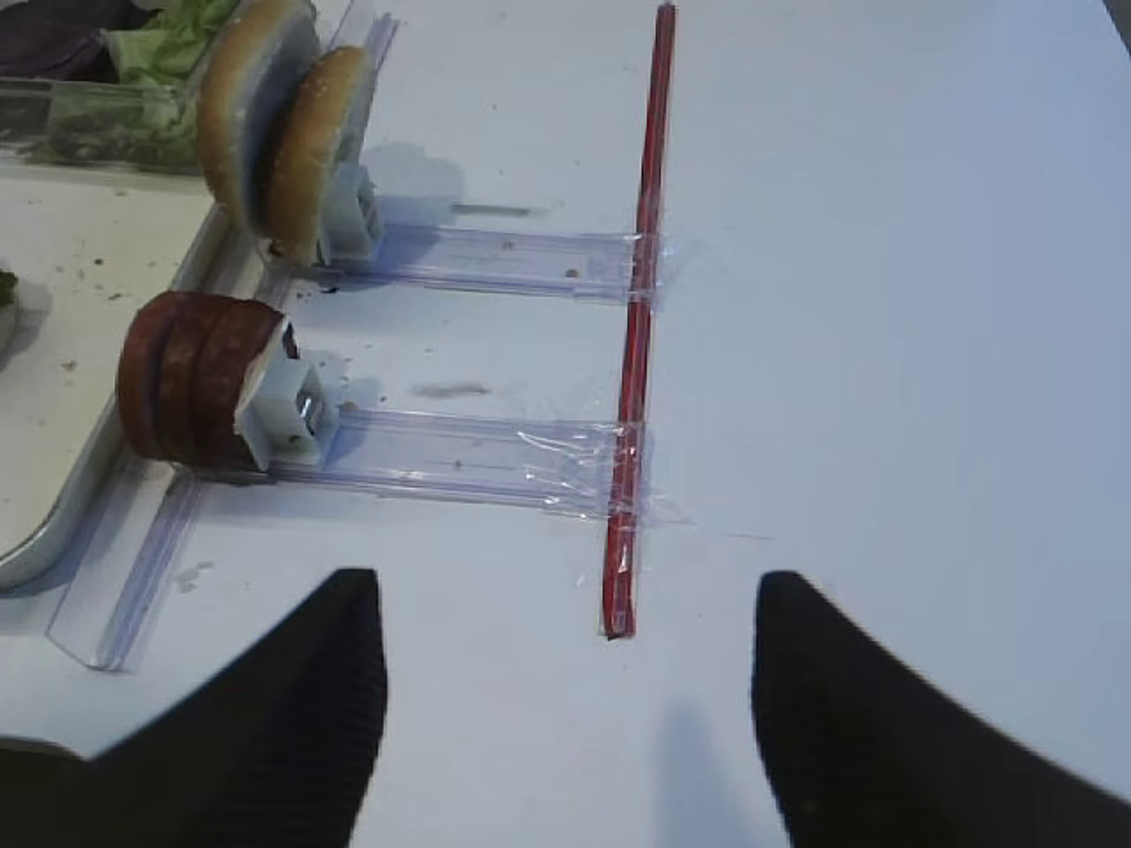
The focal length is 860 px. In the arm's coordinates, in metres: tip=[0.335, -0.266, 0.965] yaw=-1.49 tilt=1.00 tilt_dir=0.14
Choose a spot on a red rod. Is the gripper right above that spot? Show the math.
Red rod: at (619, 608)
Where the gripper would land: (618, 843)
Offset right in the picture ≈ 0.003 m
Offset up in the picture ≈ 0.073 m
Picture right, in the arm's axes = (cos(yaw), sin(yaw)) = (cos(-1.49), sin(-1.49)) = (0.081, -0.997)
Picture up, in the arm's axes = (-sin(yaw), cos(yaw)) = (0.997, 0.081)
Move = offset right × picture right + offset up × picture up = 0.003 × (0.081, -0.997) + 0.073 × (0.997, 0.081) = (0.073, 0.003) m
New position = tip + move = (0.335, -0.266) + (0.073, 0.003) = (0.408, -0.263) m
Length of the move = √(0.073² + 0.003²) = 0.073 m
Lined up (within 0.02 m)? 0.073 ≥ 0.02, so no
